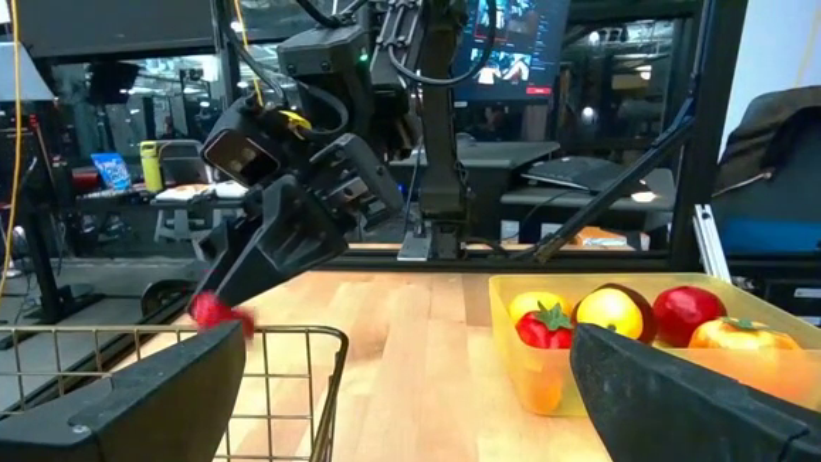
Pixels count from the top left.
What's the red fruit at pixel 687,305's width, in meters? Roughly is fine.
Around 0.05 m, I'd say.
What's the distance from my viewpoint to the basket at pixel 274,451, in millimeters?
The camera is 366 mm from the basket at pixel 274,451.
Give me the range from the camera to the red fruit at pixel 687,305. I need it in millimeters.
Estimated at 399 mm.
